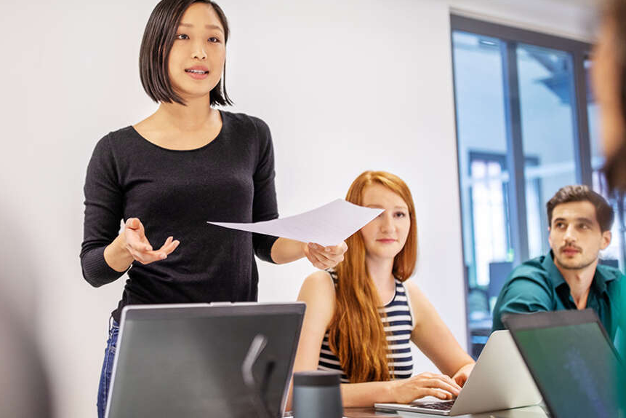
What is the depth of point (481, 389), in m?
1.671
